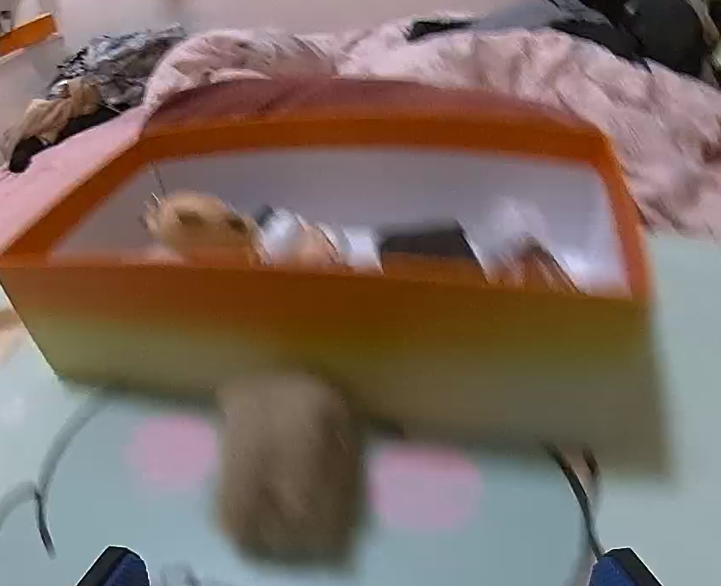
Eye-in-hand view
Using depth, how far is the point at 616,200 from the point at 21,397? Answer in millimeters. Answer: I get 267 millimeters.
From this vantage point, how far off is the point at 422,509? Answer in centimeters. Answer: Around 14.8 centimeters.
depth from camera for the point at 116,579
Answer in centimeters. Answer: Close to 8.5 centimeters.
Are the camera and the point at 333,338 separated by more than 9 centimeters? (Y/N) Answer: Y
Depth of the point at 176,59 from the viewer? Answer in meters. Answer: Looks like 0.620 meters.
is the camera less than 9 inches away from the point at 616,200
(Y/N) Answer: Y
